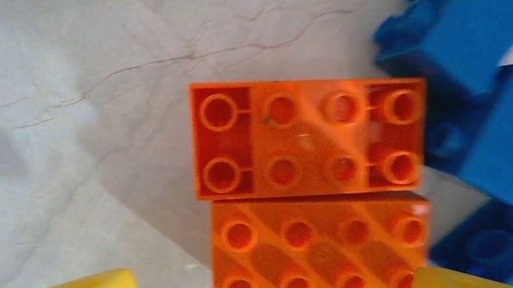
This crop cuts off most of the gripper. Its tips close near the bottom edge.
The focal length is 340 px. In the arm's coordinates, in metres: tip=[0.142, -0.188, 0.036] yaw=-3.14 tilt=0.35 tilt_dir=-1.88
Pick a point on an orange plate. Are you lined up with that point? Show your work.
Orange plate: at (338, 247)
Spot straight below the gripper: (273, 282)
Offset right in the image ≈ 0.018 m
Offset up in the image ≈ 0.010 m
Image right, in the arm's axes = (cos(yaw), sin(yaw)) = (cos(-3.14), sin(-3.14)) = (-1.000, -0.002)
Image up, in the arm's axes = (-sin(yaw), cos(yaw)) = (0.002, -1.000)
Move = offset right × image right + offset up × image up = 0.018 × (-1.000, -0.002) + 0.010 × (0.002, -1.000) = (-0.018, -0.010) m
New position = tip + move = (0.142, -0.188) + (-0.018, -0.010) = (0.124, -0.198) m
Distance to move = √((-0.018)² + (-0.010)²) = 0.021 m
Lined up (within 0.02 m)? 0.021 ≥ 0.02, so no
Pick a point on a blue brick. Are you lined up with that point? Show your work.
Blue brick: at (472, 6)
Spot straight below the gripper: (273, 282)
Offset right in the image ≈ 0.045 m
Offset up in the image ≈ 0.072 m
Image right, in the arm's axes = (cos(yaw), sin(yaw)) = (cos(-3.14), sin(-3.14)) = (-1.000, -0.002)
Image up, in the arm's axes = (-sin(yaw), cos(yaw)) = (0.002, -1.000)
Move = offset right × image right + offset up × image up = 0.045 × (-1.000, -0.002) + 0.072 × (0.002, -1.000) = (-0.045, -0.072) m
New position = tip + move = (0.142, -0.188) + (-0.045, -0.072) = (0.097, -0.260) m
Distance to move = √((-0.045)² + (-0.072)²) = 0.085 m
Lined up (within 0.02 m)? 0.085 ≥ 0.02, so no
